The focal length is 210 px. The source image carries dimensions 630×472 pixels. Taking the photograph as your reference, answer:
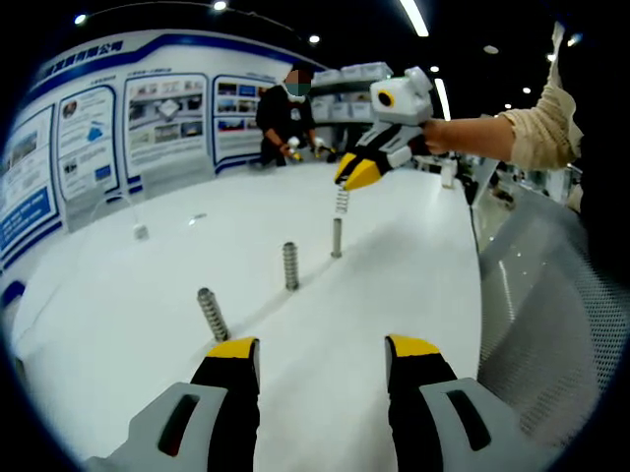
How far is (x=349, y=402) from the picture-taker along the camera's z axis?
0.119 metres

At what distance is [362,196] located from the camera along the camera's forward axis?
64.2 cm

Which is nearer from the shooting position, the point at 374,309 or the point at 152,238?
the point at 374,309

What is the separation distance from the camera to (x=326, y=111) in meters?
2.500

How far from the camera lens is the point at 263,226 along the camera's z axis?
0.408m

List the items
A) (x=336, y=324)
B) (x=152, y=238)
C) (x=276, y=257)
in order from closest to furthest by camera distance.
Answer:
1. (x=336, y=324)
2. (x=276, y=257)
3. (x=152, y=238)

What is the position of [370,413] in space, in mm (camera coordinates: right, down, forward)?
(37, 124, 109)

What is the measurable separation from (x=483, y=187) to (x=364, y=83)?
205.3cm

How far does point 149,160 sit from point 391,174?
2091 millimetres

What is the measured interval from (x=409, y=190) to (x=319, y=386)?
0.794 meters

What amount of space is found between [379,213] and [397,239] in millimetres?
137

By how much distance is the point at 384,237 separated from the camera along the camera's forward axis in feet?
1.210

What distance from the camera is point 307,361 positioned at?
6.08 inches

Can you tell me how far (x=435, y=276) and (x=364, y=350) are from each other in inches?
6.32

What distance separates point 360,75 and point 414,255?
105.33 inches

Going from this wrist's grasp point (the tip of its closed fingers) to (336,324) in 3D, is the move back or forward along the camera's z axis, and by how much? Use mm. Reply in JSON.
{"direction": "forward", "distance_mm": 77}

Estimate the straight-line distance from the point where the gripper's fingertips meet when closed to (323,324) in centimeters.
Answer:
8.0

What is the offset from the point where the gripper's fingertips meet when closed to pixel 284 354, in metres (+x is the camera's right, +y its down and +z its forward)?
(-0.033, 0.039, 0.044)

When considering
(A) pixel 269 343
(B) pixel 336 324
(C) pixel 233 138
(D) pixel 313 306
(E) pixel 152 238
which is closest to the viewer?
(A) pixel 269 343

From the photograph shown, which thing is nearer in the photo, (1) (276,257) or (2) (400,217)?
(1) (276,257)

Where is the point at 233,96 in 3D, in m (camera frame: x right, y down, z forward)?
(-0.992, -1.684, 1.869)

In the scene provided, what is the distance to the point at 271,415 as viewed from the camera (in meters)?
0.108

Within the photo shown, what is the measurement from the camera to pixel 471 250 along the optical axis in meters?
0.322

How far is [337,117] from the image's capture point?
2468mm

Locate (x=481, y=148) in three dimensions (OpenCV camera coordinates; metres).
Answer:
(0.247, -0.140, 0.223)

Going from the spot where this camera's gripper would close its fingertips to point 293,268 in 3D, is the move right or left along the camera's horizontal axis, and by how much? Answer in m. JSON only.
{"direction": "left", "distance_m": 0.031}

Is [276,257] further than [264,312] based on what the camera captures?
Yes
